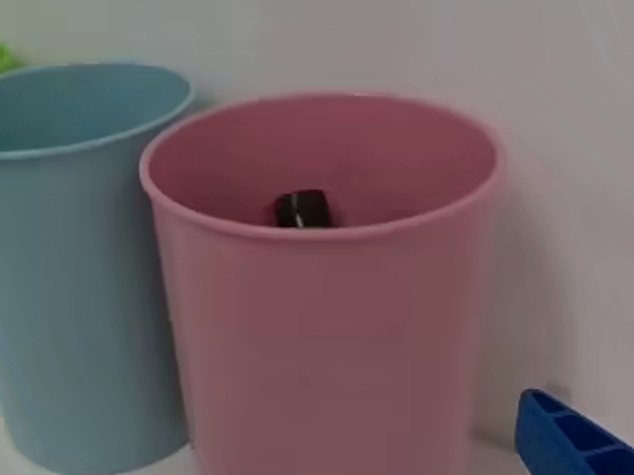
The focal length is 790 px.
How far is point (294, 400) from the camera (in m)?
0.334
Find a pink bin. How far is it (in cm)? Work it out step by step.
Pixel: (327, 418)
Endpoints: (178, 352), (475, 352)
Span in the image = 475 - 178 = 297 px
Actual span ≈ 13.5 cm
Depth = focal length × actual span / span in the image = 790 × 13.5 / 297 = 35.9 cm
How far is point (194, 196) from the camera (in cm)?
40.8
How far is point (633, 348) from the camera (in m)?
0.409
